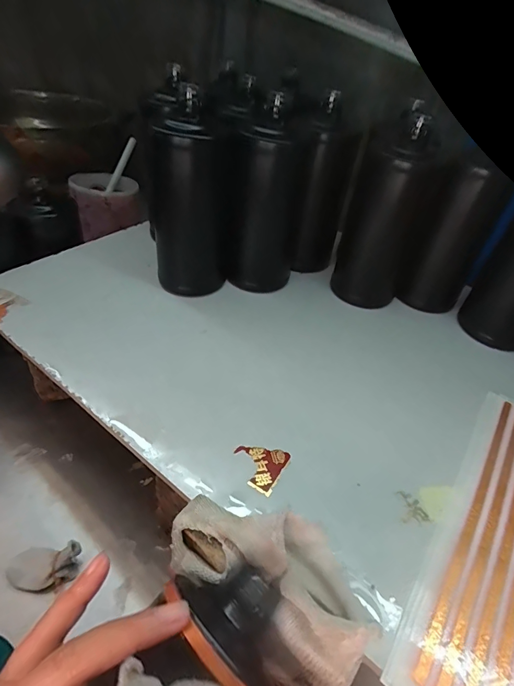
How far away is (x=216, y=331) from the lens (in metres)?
0.46

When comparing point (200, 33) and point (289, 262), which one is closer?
point (289, 262)

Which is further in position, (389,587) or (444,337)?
(444,337)

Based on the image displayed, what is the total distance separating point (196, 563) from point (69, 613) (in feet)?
0.22

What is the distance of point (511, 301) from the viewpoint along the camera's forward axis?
1.350 feet

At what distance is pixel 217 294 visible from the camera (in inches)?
17.80

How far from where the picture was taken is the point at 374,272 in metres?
0.45

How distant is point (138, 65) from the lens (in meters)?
0.79

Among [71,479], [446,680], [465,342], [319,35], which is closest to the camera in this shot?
[446,680]

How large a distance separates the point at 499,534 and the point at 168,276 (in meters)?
0.38

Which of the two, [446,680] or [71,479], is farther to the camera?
[71,479]

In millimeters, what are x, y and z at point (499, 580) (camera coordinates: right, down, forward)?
(157, 154, 251)

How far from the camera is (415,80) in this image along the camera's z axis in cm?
54.7

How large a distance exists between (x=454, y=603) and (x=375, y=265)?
1.060 feet

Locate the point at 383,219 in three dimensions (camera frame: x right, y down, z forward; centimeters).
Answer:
(13.4, -13.1, 41.0)

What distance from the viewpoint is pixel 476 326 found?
1.456 feet

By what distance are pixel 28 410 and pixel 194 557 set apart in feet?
1.04

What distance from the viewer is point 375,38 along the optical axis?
498mm

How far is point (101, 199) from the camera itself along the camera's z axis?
23.80 inches

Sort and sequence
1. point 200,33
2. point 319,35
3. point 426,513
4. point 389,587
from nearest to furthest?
point 389,587 < point 426,513 < point 319,35 < point 200,33

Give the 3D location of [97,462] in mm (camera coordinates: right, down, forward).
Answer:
(-168, 126, 408)

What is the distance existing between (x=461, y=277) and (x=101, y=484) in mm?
454

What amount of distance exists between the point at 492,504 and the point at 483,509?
10 millimetres
